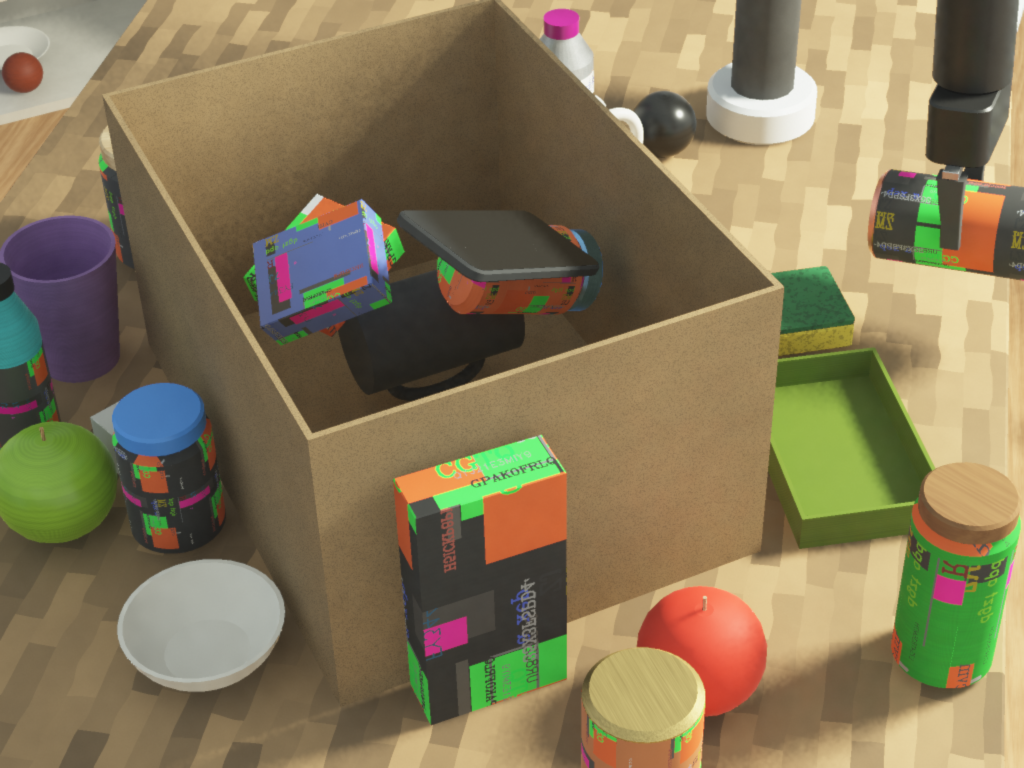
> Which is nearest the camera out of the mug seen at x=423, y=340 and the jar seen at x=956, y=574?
It's the jar.
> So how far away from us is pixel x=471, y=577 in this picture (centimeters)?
Roughly 107.6 centimetres.
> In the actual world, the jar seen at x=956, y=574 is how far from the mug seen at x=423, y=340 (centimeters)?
About 40.1 centimetres.
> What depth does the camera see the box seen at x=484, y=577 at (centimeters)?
Estimated at 108.0 centimetres.
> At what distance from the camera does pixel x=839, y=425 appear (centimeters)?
Maybe 134.0 centimetres.
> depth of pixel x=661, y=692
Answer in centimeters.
Somewhere near 100.0 centimetres.
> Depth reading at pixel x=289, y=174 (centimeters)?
139.5 centimetres from the camera.
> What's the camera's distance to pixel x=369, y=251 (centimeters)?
Approximately 121.9 centimetres.
